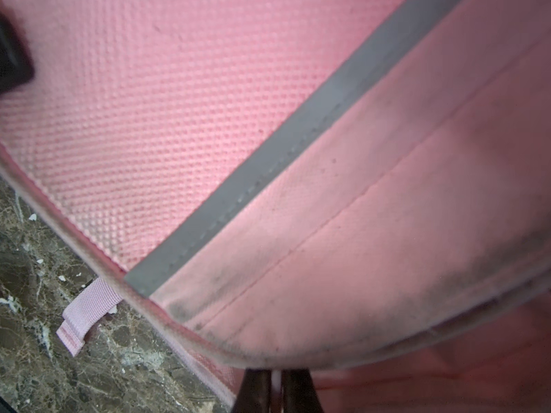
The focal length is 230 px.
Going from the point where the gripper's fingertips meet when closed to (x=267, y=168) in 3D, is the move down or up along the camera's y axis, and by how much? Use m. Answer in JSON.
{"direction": "up", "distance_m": 0.062}

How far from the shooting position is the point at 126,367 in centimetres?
18.1

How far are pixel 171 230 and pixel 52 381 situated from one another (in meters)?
0.255

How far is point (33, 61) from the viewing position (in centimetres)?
6.3

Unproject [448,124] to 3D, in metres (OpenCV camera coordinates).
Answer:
(0.041, -0.018, 0.056)

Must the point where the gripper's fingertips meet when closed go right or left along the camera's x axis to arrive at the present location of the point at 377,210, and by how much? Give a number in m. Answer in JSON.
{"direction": "right", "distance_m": 0.028}

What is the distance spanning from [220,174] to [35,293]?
0.250 meters

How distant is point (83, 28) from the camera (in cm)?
6.1

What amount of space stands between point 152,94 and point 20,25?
38mm

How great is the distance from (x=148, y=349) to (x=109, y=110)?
0.179 m

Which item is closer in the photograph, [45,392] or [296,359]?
[296,359]

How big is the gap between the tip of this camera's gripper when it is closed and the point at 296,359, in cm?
2.9

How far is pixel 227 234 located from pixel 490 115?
0.225 ft

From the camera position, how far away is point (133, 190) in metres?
0.064

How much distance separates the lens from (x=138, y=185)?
6.4 centimetres

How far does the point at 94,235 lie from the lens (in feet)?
0.218

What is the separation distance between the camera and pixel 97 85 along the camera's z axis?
0.204ft

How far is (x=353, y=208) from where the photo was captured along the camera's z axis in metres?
0.061

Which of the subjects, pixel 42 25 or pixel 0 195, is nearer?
pixel 42 25

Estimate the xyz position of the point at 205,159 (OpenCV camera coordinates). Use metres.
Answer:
(-0.019, -0.011, 0.062)

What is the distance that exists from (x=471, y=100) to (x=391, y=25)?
0.081 feet

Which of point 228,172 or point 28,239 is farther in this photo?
point 28,239

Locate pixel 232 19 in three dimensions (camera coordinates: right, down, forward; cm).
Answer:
(-1.0, -4.2, 5.7)

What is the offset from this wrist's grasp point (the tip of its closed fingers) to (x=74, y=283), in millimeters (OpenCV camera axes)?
(-165, 7, 96)

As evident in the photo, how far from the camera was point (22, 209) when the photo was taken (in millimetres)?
198
